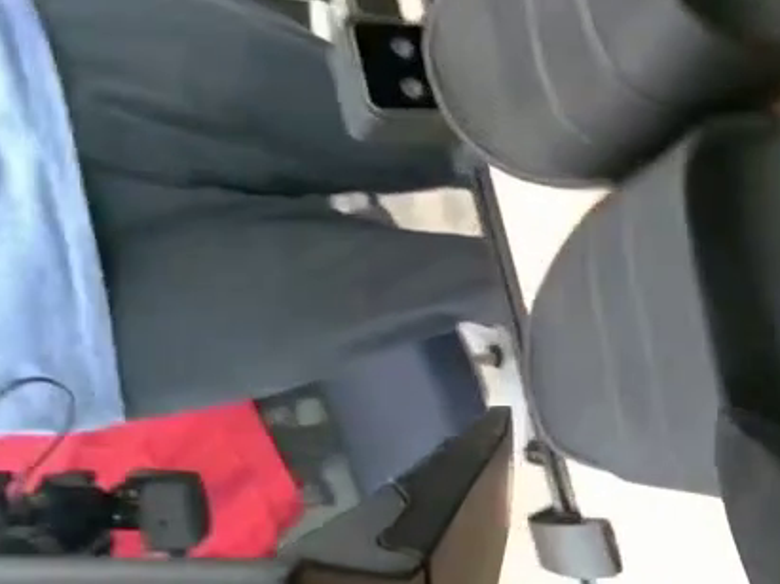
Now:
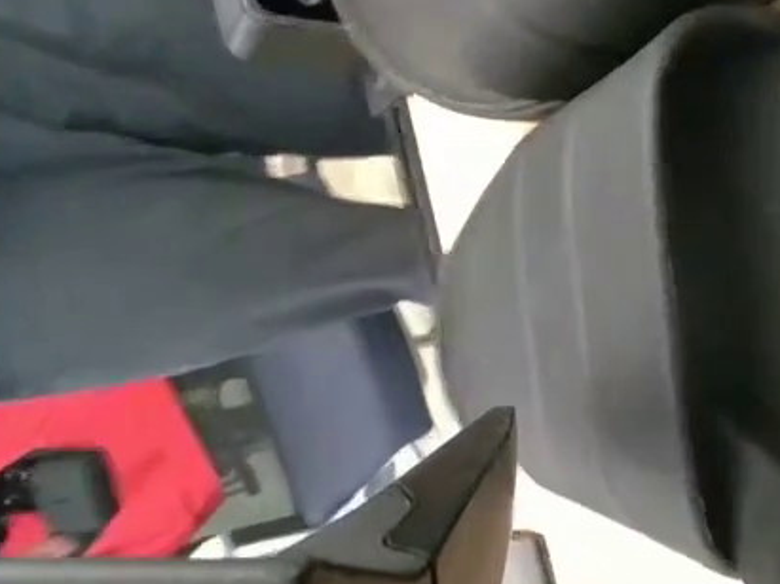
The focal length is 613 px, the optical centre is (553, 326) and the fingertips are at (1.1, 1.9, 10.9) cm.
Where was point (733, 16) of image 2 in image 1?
[741, 125]
